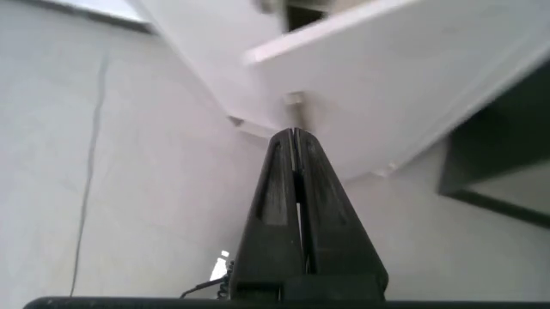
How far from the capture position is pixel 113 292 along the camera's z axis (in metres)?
0.960

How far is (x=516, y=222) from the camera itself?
877 millimetres

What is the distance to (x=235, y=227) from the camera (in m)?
0.967

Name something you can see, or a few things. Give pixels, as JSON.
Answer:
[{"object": "door panel", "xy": [404, 77]}]
